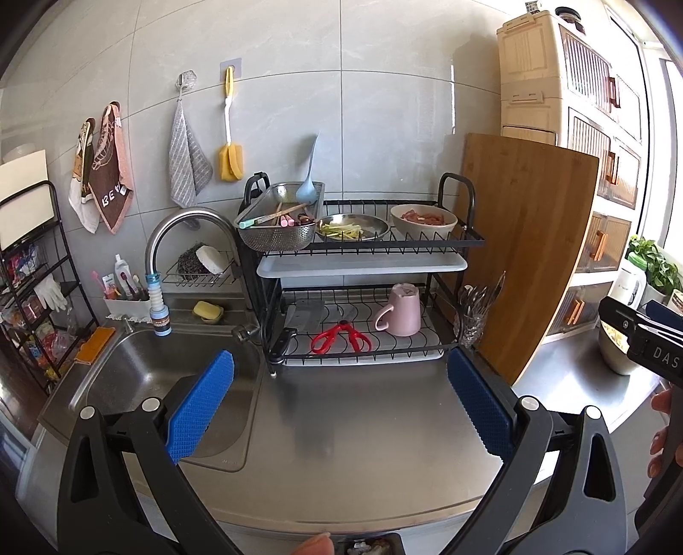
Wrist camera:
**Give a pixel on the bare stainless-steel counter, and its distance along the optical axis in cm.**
<363, 427>, 42 centimetres

